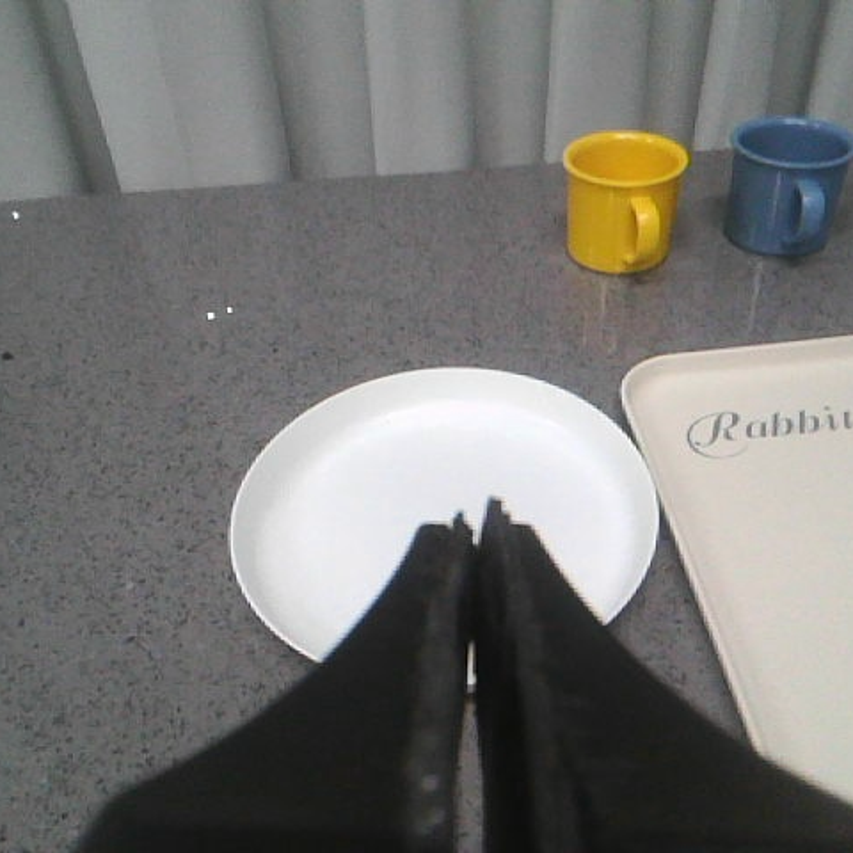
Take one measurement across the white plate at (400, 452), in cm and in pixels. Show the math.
Actual span ≈ 18.4 cm
Opposite edges: (232, 532), (650, 478)
Span in the image = √((650 - 232)² + (532 - 478)²) = 421 px
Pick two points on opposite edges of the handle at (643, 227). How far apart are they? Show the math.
Actual span ≈ 3.8 cm
Opposite edges: (640, 261), (646, 197)
Span in the image = √((646 - 640)² + (261 - 197)²) = 64 px
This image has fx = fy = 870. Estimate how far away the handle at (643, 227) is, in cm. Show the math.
Distance = focal length × actual span / span in the image = 870 × 3.8 / 64 = 51.7 cm
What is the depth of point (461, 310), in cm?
53.5
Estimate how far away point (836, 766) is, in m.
0.301
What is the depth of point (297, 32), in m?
0.630
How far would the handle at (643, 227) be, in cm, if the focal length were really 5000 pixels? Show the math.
Distance = focal length × actual span / span in the image = 5000 × 3.8 / 64 = 296.9 cm
